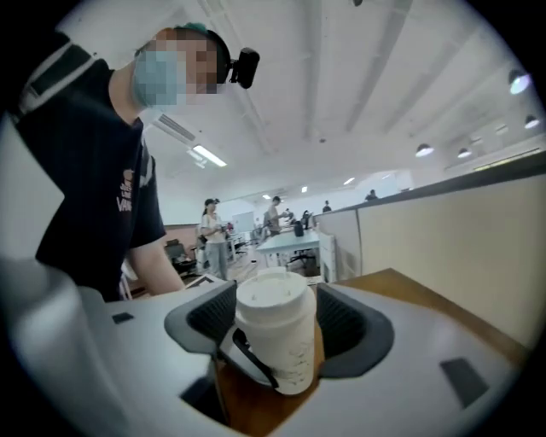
Now determine: the spot at (204, 119) or the spot at (267, 154), which is farther from the camera? Answer in a sentence.
That's the spot at (267, 154).

Now determine: the spot at (190, 206) or the spot at (298, 105), which is farther from the camera? Answer in a sentence.
That's the spot at (190, 206).

Now determine: the spot at (348, 212) or the spot at (248, 139), which is farther from the camera? Answer in a sentence.
That's the spot at (248, 139).

Report the depth value at the spot at (189, 117). Measure in meters. Tell me briefly.
Somewhere near 1.97 m.

Can you measure the spot at (348, 212) to the spot at (189, 117)? Measure in meters. Tell me briefly.
About 3.28 m, straight-line.

